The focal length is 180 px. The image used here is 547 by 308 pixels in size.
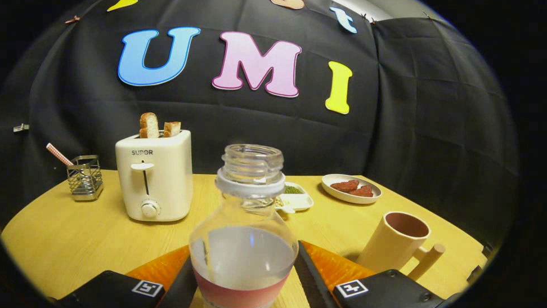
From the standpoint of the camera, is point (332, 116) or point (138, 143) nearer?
point (138, 143)

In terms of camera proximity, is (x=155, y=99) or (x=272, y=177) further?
(x=155, y=99)

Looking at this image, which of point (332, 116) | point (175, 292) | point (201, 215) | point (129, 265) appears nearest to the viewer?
point (175, 292)

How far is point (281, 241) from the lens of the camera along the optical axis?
0.301 feet

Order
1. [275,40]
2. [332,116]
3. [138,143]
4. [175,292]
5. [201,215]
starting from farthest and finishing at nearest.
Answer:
[332,116] > [275,40] > [201,215] > [138,143] > [175,292]

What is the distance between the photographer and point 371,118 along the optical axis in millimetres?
954

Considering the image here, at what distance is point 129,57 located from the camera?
41.9 cm

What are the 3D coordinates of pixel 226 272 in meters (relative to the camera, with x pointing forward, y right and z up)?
(0.073, -0.023, -0.069)

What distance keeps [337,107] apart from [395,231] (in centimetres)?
77.2

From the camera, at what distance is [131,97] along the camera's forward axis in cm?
46.0

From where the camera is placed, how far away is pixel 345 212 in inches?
15.54

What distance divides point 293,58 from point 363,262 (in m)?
0.798

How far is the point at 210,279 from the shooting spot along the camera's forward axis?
0.244 feet

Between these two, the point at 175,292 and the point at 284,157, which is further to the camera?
the point at 284,157

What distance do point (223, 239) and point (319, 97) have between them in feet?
2.611

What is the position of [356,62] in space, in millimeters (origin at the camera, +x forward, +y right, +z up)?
(849, 486, 605)

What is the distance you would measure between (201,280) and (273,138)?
2.119 ft

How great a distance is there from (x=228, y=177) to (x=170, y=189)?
221 mm

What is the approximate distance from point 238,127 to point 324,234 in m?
0.493

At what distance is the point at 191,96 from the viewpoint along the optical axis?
1.815 feet

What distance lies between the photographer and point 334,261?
0.099 meters

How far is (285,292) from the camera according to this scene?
0.154m

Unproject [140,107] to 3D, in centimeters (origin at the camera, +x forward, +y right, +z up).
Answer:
(48.3, -43.6, 19.4)
